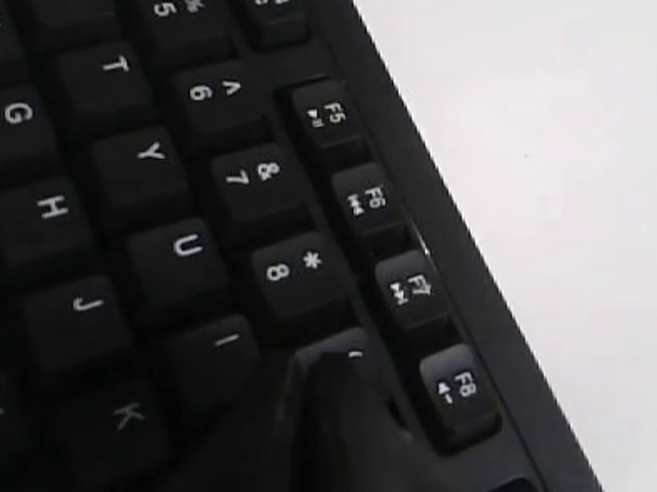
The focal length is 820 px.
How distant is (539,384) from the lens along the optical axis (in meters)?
0.15

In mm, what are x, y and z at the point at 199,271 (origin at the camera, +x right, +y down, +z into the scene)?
(-22, 4, 140)

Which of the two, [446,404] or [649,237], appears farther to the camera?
[649,237]

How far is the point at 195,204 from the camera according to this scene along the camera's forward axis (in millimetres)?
147

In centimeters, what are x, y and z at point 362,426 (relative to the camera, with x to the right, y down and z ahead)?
(0.4, 2.0, 9.4)

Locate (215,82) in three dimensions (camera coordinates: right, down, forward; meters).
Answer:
(-0.021, -0.031, 0.154)

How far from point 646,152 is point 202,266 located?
128 mm

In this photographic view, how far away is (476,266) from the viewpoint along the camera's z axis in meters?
0.16

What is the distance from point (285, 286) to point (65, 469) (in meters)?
0.05

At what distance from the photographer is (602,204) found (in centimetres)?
20.2

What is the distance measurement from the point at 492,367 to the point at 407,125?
50mm

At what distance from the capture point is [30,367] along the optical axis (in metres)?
0.13

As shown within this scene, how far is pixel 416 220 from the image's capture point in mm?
157

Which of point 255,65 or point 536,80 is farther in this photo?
point 536,80

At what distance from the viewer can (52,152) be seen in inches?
5.52

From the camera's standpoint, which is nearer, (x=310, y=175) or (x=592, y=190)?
(x=310, y=175)

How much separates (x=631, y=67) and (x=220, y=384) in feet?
0.49

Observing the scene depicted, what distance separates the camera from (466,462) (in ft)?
0.47

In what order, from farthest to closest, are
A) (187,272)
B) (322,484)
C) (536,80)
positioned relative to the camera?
(536,80)
(187,272)
(322,484)

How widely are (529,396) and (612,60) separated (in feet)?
0.36

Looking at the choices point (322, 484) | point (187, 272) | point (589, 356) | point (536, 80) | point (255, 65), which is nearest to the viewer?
point (322, 484)

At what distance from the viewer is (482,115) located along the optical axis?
7.93 inches
